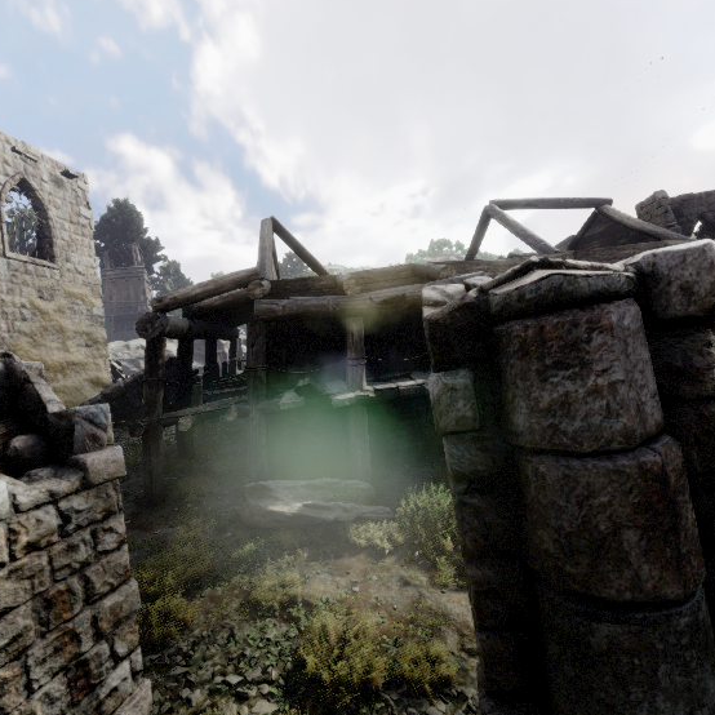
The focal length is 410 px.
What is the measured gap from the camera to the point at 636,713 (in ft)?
5.52

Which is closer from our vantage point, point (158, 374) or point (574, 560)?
point (574, 560)

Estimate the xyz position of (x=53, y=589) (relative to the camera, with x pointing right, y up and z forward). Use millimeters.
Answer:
(-2492, -1893, 3426)

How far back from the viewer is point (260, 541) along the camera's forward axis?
7.72 m

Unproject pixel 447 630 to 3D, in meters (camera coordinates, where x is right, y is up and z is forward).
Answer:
(1.18, -3.60, 5.62)

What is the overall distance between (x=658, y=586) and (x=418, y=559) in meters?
6.03

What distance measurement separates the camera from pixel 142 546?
7.62 metres

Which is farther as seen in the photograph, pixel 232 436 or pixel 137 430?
pixel 232 436

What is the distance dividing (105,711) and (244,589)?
274cm

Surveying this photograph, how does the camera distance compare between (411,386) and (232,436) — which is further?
(232,436)

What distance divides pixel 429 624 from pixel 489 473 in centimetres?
472

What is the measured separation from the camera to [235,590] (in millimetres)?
6347

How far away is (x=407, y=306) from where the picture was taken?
9633 mm

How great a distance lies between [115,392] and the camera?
15577 millimetres

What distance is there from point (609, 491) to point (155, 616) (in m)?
6.14

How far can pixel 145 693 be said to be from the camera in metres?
4.13

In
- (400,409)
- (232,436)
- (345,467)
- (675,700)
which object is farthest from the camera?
(232,436)

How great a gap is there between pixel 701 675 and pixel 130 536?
876 centimetres

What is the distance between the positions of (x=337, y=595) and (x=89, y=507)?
12.8ft

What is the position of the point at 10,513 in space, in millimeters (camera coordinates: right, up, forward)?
(-2663, -1191, 3186)

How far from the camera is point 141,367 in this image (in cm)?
3055

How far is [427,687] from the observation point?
4.65 m

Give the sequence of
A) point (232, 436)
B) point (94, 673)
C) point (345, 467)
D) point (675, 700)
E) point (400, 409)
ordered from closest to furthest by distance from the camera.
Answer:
point (675, 700), point (94, 673), point (345, 467), point (400, 409), point (232, 436)
